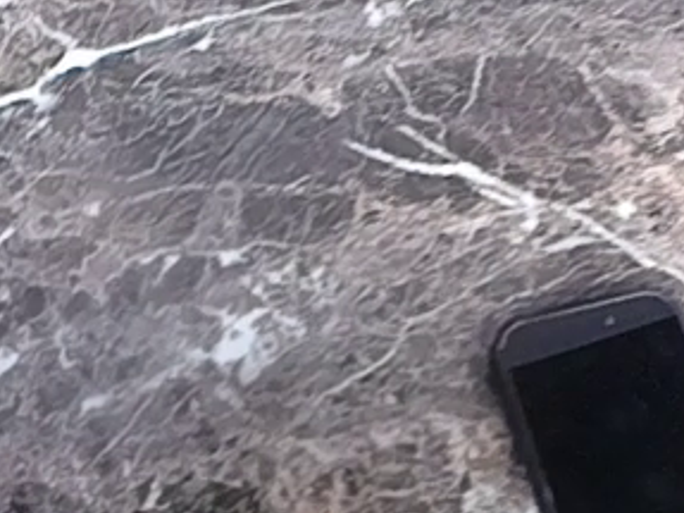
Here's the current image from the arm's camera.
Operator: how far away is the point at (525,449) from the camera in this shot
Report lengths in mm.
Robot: 257 millimeters
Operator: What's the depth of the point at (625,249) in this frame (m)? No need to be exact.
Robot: 0.31 meters
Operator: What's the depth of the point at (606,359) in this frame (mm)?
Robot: 271 millimeters
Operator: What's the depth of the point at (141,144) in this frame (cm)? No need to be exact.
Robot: 33 centimeters
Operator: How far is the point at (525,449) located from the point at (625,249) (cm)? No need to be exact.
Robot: 10 centimeters
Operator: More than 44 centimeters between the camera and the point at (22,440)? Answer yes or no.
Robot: no
